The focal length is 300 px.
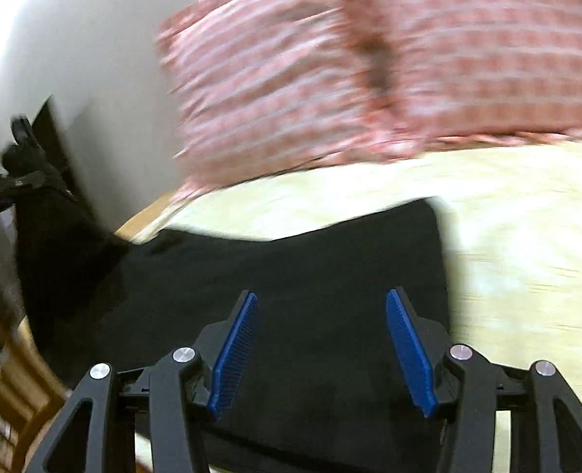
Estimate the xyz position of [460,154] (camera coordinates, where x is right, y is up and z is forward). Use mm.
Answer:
(221, 107, 338)

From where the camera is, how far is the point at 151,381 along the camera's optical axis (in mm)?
67

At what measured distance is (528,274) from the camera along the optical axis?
0.489 ft

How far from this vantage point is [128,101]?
757 mm

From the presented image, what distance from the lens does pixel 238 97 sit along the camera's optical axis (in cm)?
50.3

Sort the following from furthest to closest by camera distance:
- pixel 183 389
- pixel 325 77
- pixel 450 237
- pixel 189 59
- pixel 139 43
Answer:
1. pixel 139 43
2. pixel 189 59
3. pixel 325 77
4. pixel 450 237
5. pixel 183 389

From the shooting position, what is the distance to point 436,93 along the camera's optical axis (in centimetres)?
35.5

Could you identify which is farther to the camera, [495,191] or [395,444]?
[495,191]

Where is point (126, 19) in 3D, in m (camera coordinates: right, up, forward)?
(-0.510, 0.620, 0.613)

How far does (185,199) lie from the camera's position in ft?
2.090

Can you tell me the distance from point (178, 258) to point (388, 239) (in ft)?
0.784

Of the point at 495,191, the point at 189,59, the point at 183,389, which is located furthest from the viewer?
the point at 189,59

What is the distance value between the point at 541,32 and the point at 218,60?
55.6 centimetres

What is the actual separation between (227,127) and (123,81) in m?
0.515

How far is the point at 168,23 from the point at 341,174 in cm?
60.5

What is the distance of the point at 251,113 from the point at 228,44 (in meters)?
0.156

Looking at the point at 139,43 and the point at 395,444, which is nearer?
the point at 395,444

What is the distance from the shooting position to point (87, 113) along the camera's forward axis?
0.843m

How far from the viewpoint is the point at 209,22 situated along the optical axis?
1.613 ft

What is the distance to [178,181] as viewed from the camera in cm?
84.4

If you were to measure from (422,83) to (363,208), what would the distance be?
0.230m

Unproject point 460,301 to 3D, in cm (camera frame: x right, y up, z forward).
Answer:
(10.3, -4.2, 16.2)

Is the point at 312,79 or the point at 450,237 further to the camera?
the point at 312,79
